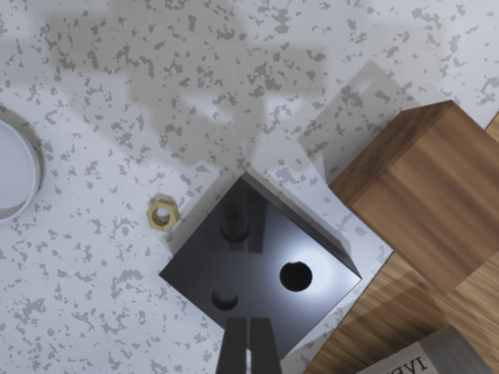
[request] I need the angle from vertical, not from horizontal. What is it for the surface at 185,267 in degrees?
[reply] 90 deg
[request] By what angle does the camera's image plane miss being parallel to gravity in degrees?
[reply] 79 deg
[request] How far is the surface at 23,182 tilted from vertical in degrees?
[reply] 90 deg
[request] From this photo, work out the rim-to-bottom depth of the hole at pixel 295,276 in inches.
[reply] 0.6 inches
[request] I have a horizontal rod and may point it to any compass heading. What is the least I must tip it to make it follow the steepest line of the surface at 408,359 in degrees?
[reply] 83 deg
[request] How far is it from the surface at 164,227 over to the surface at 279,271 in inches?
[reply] 2.2 inches
